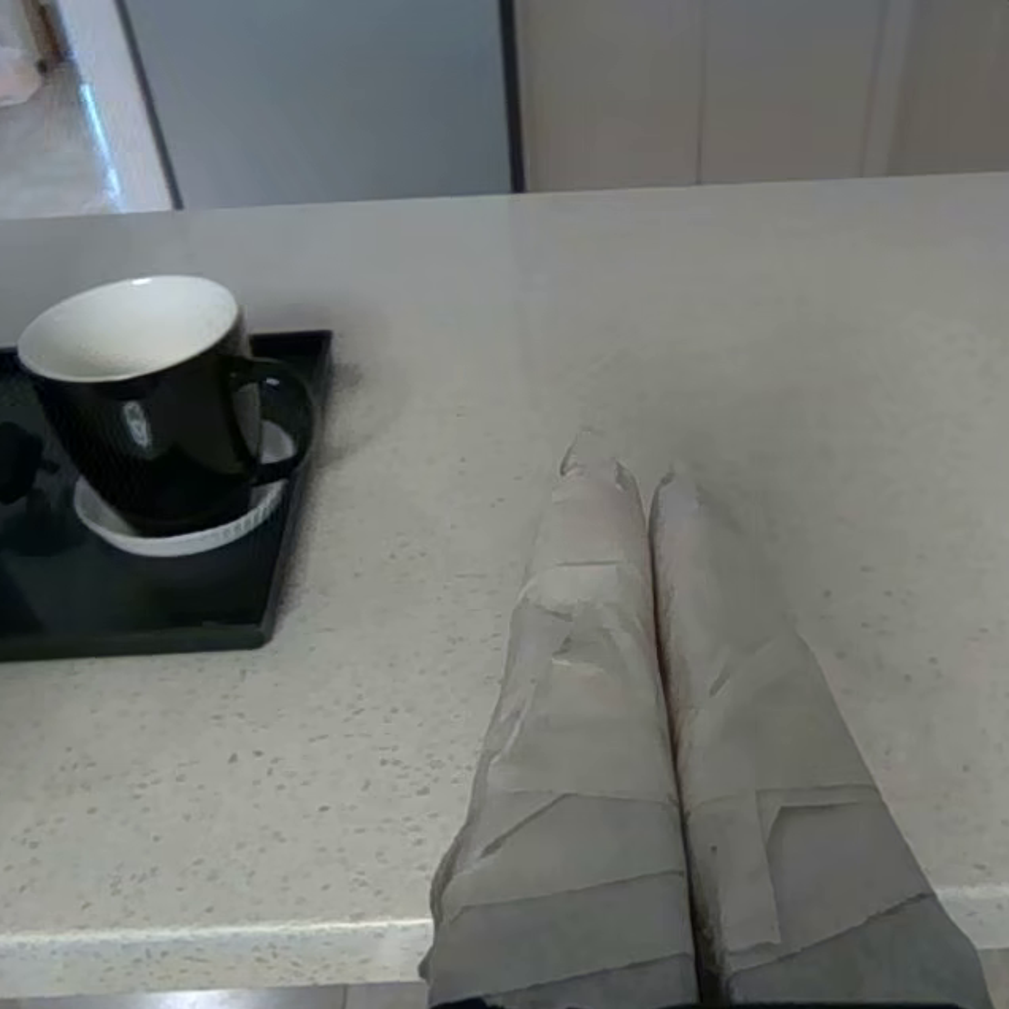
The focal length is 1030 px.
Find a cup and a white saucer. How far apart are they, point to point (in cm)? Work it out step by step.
Cup: pixel (132, 354), depth ~ 43.5 cm
White saucer: pixel (103, 521), depth ~ 44.9 cm
Difference across the image ~ 7.3 cm
Depth difference = 44.9 - 43.5 = 1.4 cm
Total distance = sqrt(difference across the image**2 + depth difference**2) = sqrt(7.3**2 + 1.4**2) = 7.4 cm
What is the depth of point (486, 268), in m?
0.62
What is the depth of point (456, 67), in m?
1.55
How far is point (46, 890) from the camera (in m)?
0.33
